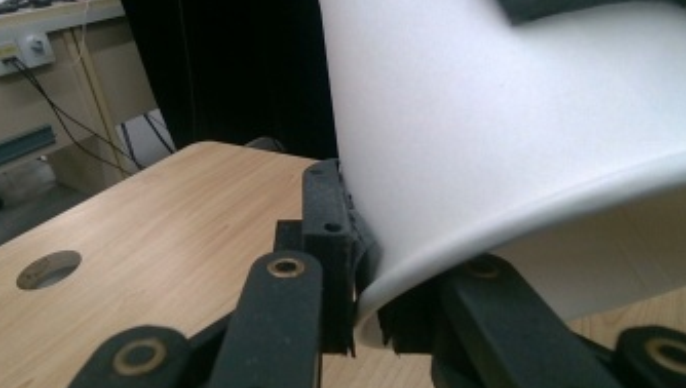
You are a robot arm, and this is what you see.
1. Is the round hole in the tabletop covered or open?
The hole looks at least partly open, with a dark gap showing.
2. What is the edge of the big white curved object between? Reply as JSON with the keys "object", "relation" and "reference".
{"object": "edge of the white curved object", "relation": "between", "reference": "black gripper fingers"}
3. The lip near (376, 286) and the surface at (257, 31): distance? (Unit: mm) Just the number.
1331
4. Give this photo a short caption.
Black gripper at a white curved rim
